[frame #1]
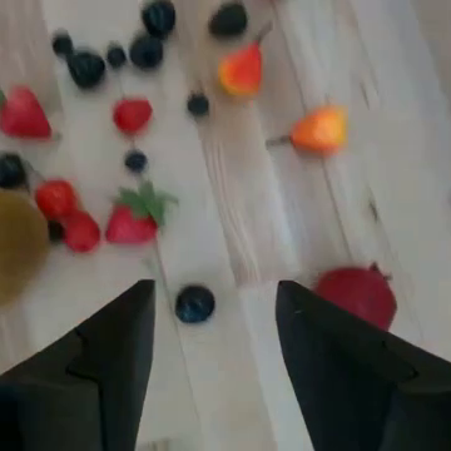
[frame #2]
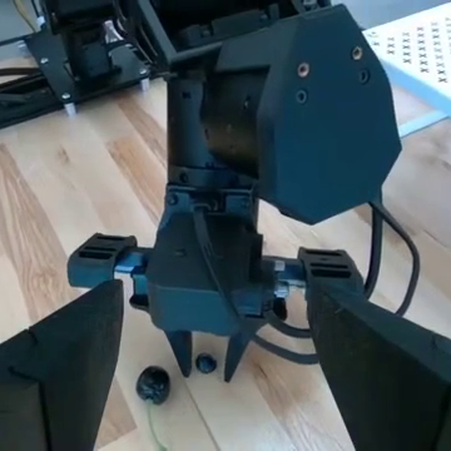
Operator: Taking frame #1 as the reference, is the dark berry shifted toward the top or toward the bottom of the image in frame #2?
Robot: Toward the bottom.
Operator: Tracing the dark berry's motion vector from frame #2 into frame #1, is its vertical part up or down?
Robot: Up.
